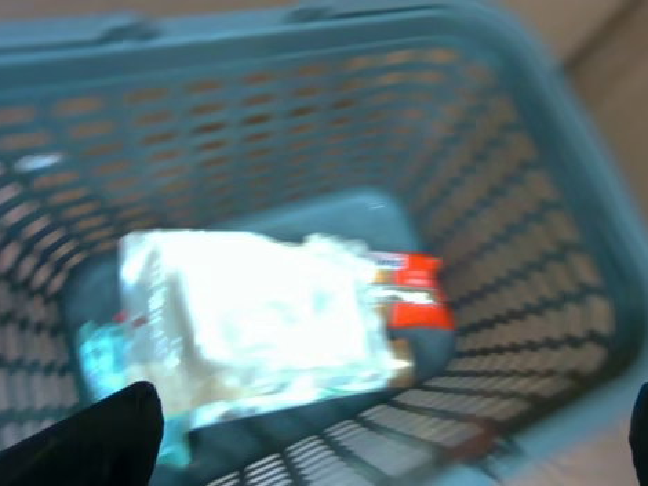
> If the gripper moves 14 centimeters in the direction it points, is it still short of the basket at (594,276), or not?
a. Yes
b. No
a. Yes
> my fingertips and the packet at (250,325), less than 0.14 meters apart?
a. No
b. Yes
a. No
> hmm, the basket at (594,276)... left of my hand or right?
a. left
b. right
b. right
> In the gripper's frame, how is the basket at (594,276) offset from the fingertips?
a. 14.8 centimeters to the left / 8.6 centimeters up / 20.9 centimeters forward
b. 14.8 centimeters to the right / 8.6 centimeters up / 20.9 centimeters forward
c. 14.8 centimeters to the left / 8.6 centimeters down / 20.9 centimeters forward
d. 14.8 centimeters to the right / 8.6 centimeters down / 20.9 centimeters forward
d. 14.8 centimeters to the right / 8.6 centimeters down / 20.9 centimeters forward
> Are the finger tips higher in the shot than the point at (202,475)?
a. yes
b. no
a. yes
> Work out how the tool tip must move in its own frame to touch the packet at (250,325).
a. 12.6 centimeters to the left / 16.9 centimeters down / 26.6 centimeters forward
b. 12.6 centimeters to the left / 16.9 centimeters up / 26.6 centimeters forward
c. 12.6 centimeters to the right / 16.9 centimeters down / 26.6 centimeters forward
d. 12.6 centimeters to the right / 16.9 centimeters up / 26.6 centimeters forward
a. 12.6 centimeters to the left / 16.9 centimeters down / 26.6 centimeters forward
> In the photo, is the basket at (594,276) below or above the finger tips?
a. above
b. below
a. above
